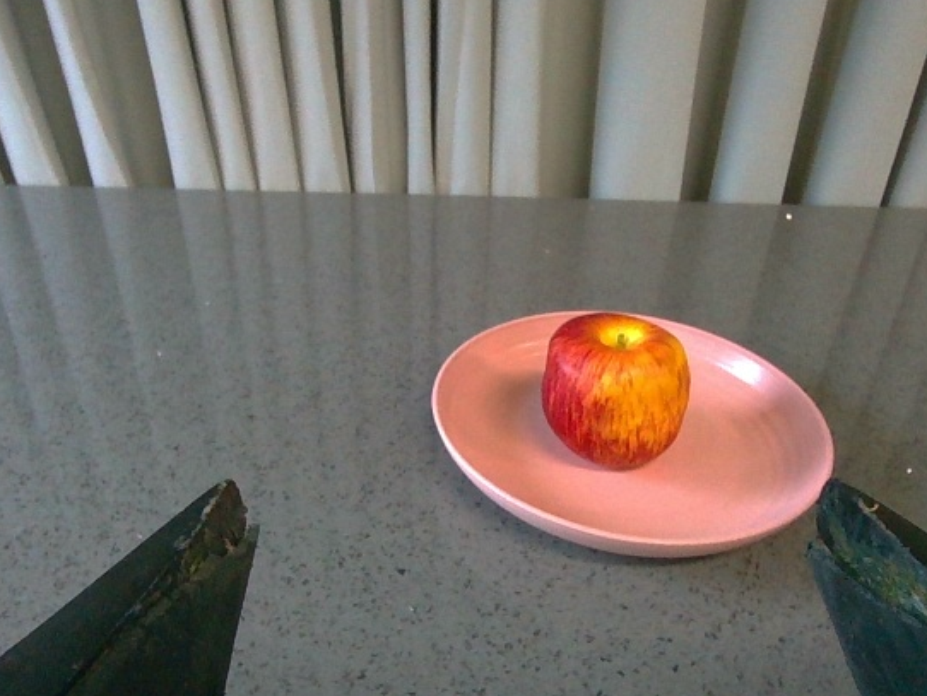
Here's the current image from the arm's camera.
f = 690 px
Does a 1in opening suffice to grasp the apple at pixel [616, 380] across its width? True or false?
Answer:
false
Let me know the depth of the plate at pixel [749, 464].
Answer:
Looking through the camera, the plate at pixel [749, 464] is about 33cm away.
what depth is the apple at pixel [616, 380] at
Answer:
The apple at pixel [616, 380] sits 30cm from the camera.
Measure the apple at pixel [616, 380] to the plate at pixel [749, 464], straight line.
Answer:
Measured point to point, the apple at pixel [616, 380] and the plate at pixel [749, 464] are 9cm apart.
